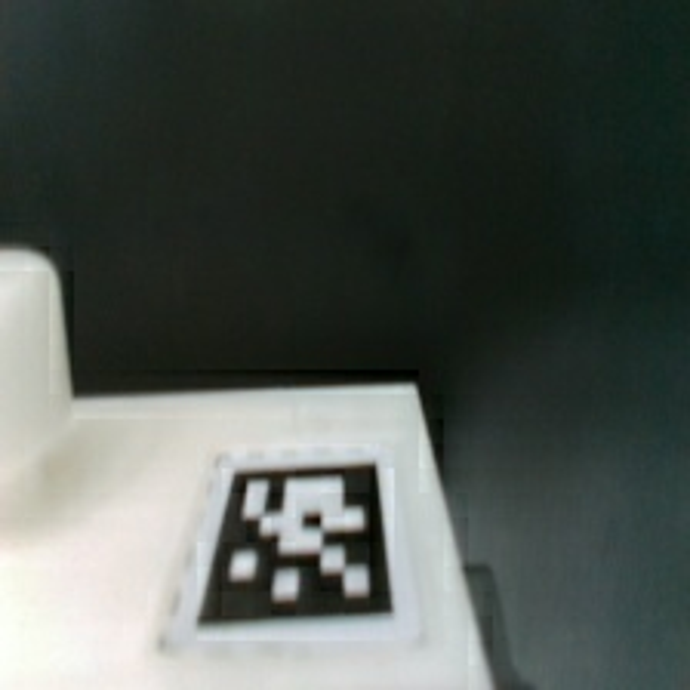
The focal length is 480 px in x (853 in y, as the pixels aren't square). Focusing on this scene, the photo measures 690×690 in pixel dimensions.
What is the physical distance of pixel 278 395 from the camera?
0.092 m

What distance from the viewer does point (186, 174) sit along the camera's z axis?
9.0 centimetres

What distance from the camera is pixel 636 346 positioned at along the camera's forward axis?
0.315 ft

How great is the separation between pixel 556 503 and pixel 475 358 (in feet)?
0.082

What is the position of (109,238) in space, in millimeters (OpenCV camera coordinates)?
(-45, -11, 91)

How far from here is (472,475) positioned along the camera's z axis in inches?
3.91

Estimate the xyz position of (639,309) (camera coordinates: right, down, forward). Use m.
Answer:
(0.056, -0.003, 0.095)

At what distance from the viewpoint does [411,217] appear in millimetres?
92

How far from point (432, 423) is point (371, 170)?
3.1 centimetres

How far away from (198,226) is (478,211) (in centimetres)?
5.3

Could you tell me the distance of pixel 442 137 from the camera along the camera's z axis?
0.090 metres

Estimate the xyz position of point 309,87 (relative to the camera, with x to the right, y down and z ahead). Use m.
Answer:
(-0.007, -0.026, 0.088)

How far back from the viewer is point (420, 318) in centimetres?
9.4

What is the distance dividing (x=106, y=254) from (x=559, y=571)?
0.098 metres

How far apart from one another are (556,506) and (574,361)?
0.018 metres

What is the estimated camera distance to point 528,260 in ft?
0.306

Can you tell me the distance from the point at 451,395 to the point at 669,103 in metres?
0.050

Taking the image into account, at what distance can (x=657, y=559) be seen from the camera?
0.103 meters
